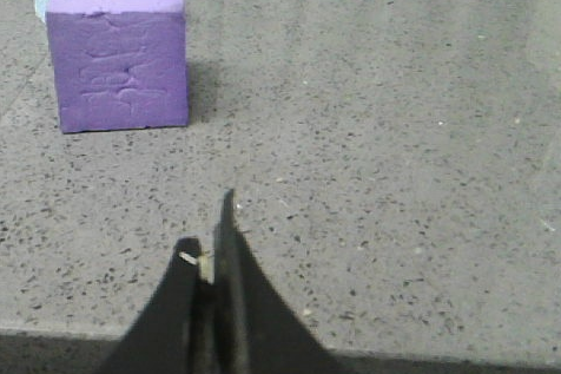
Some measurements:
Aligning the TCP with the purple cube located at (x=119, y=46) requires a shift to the left.
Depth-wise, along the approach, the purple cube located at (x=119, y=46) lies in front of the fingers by 0.147 m.
